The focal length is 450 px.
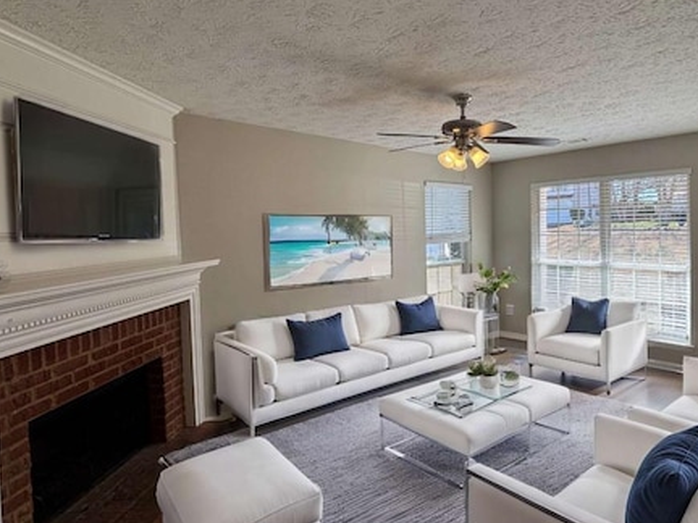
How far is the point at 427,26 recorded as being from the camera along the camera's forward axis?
2008 mm

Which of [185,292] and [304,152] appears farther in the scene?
[304,152]

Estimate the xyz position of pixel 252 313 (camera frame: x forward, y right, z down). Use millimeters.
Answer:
(4337, -846, 473)

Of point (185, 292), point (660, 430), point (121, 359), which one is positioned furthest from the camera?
point (185, 292)

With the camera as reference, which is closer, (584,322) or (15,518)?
(15,518)

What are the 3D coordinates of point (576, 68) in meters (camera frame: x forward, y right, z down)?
(2.49, 1.37, -1.16)

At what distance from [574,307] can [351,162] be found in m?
2.89

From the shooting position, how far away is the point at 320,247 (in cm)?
472

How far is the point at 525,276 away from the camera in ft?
19.5

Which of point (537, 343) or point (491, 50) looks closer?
point (491, 50)

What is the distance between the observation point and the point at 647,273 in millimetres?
4698

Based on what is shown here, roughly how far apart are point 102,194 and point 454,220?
4274 millimetres

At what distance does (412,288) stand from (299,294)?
5.20ft

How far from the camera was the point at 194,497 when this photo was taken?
209cm

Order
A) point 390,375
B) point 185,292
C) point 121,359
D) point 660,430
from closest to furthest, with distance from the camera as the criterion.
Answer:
point 660,430
point 121,359
point 185,292
point 390,375

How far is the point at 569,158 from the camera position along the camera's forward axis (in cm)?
526

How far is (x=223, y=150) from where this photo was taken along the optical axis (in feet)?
13.2

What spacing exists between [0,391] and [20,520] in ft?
1.98

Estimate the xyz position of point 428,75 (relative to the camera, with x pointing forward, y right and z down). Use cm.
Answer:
(265, 50, -114)

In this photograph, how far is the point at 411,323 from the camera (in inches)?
192

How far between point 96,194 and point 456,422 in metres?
2.48

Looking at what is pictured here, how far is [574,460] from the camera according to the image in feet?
9.44

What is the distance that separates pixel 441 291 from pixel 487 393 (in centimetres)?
281
